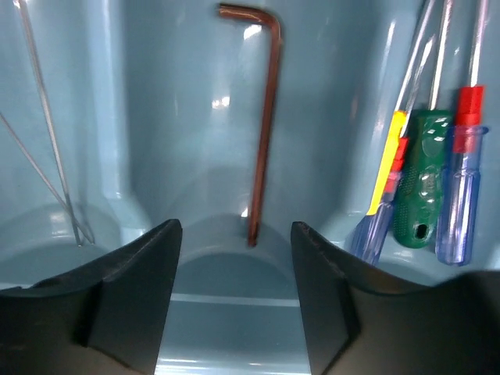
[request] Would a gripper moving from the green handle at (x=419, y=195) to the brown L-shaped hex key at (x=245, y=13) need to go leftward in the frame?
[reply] yes
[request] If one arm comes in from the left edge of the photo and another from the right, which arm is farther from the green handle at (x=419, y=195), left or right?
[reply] left
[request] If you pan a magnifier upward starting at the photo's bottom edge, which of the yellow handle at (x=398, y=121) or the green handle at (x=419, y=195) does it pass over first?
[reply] the green handle
